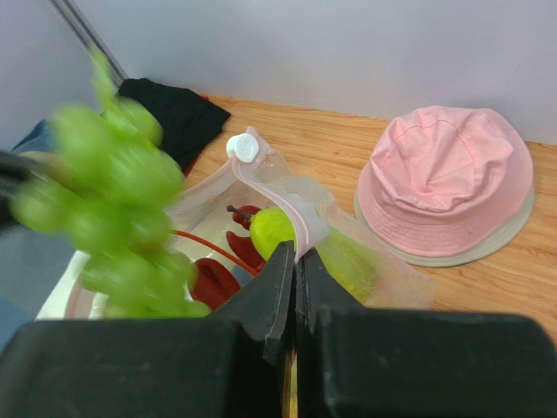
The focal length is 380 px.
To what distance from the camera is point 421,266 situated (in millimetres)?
535

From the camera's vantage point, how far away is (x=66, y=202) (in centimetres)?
14.1

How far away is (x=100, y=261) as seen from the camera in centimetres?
14.5

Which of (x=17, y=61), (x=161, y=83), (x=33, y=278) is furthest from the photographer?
(x=161, y=83)

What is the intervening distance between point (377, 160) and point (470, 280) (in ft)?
0.69

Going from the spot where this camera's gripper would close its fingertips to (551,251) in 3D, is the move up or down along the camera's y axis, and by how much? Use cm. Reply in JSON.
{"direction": "down", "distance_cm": 4.3}

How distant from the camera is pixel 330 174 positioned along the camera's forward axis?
0.66 metres

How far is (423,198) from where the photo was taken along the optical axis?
1.560 ft

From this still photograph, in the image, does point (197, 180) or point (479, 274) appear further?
point (197, 180)

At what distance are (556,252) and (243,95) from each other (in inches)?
25.04

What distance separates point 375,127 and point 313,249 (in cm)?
60.5

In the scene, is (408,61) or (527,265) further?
(408,61)

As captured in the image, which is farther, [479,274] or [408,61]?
[408,61]

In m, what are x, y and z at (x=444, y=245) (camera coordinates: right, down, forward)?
(0.231, 0.050, 0.509)

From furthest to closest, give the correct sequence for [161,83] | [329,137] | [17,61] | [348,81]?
[161,83], [17,61], [329,137], [348,81]

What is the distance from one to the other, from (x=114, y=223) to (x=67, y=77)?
86.4 cm

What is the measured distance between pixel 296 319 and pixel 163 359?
0.06m

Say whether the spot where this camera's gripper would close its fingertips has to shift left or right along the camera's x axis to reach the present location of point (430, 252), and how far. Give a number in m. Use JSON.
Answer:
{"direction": "right", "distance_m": 0.208}

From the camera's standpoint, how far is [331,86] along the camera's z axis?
0.68 metres

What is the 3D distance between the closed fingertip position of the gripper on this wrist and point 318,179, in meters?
0.52

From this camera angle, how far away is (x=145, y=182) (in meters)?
0.14

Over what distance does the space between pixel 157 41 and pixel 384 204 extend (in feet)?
1.93

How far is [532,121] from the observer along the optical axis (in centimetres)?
56.1

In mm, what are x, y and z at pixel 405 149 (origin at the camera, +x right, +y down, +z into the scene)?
(178, -83, 516)

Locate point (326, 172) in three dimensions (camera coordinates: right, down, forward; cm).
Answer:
(8.7, -6.5, 66.4)

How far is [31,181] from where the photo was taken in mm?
148

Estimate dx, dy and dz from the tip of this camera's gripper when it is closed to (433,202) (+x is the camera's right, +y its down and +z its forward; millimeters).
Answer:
(192, -24, 319)
